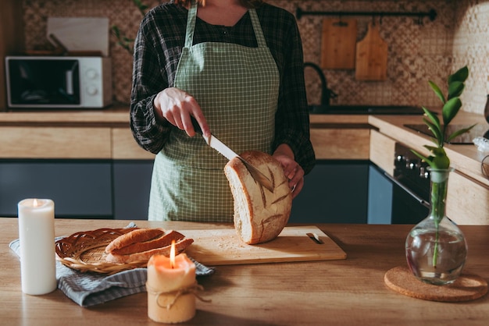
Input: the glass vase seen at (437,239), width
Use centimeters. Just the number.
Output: 10.9
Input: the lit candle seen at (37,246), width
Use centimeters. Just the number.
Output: 6.3
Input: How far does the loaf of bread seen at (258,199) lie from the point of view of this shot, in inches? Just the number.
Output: 76.6
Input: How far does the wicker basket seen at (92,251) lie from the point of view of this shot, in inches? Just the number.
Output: 72.5
